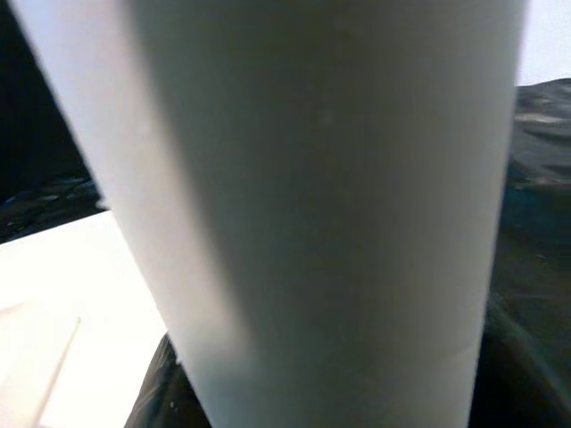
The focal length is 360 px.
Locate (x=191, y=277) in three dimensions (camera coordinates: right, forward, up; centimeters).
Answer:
(-1.5, 5.6, -1.1)

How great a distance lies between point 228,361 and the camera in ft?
0.20

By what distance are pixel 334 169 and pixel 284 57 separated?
15 mm

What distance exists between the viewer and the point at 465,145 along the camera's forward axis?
0.07 m

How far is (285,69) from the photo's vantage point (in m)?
0.04

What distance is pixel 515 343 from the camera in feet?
0.21

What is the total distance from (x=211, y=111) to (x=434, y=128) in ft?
0.10

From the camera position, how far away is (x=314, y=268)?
0.168ft

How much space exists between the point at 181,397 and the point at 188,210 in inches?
1.40

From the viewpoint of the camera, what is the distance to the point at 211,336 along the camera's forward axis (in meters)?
0.06

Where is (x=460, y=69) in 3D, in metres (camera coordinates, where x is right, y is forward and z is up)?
(0.025, 0.052, 0.020)

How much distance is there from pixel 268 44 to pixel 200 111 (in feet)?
0.04

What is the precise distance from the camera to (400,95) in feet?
0.15

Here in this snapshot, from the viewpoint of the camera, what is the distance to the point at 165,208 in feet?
0.17

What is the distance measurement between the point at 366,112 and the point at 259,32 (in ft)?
0.05

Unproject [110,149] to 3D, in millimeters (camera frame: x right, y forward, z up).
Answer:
(-26, 53, 9)

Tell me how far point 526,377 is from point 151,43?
7.7 centimetres

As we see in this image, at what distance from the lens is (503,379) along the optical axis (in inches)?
2.51
